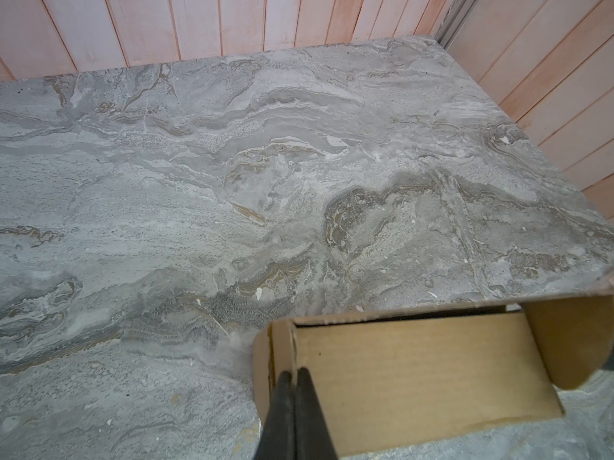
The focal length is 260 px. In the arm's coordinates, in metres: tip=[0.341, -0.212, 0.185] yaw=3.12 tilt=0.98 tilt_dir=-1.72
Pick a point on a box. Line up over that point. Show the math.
Box: at (466, 365)
Where the gripper would land: (259, 383)
Error right in the picture ≈ 0.098 m
Error up in the picture ≈ 0.007 m
Picture right, in the arm's axes = (cos(yaw), sin(yaw)) = (cos(3.12), sin(3.12)) = (-1.000, 0.022)
Picture up, in the arm's axes = (-sin(yaw), cos(yaw)) = (-0.022, -1.000)
Move = error right × picture right + error up × picture up = 0.098 × (-1.000, 0.022) + 0.007 × (-0.022, -1.000) = (-0.098, -0.005) m
Target = tip + move = (0.341, -0.212) + (-0.098, -0.005) = (0.243, -0.217) m
Distance to move = √((-0.098)² + (-0.005)²) = 0.098 m
Lined up before moving (within 0.02 m)? 0.098 ≥ 0.02, so no
